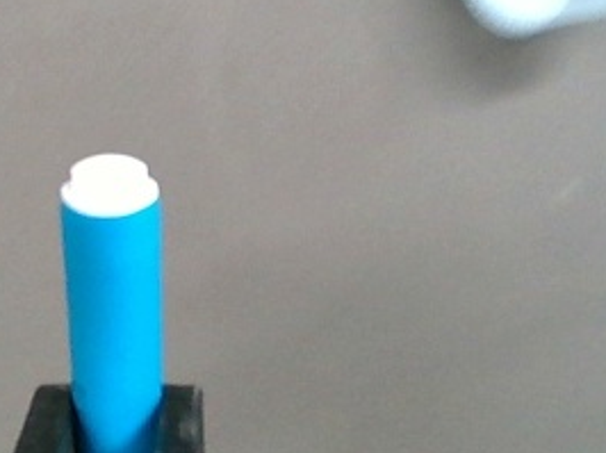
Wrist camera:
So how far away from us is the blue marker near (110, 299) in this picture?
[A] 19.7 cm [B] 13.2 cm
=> B
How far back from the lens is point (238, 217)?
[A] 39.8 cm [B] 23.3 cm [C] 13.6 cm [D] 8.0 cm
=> A
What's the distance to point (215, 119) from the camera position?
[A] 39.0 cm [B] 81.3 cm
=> A
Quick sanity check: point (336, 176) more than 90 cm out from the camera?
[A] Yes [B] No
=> B
